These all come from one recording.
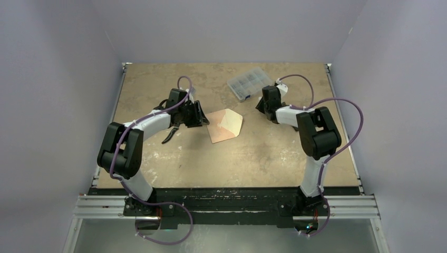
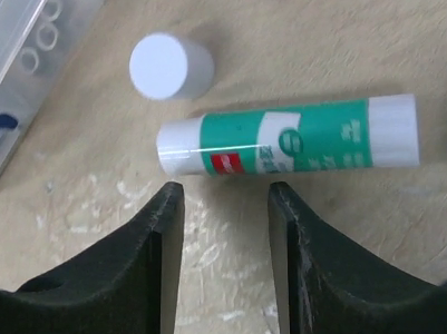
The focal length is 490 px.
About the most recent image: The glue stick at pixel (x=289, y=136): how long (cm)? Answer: 7.4
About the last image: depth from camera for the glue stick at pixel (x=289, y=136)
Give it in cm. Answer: 13.2
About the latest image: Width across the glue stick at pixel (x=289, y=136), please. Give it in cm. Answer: 1.8
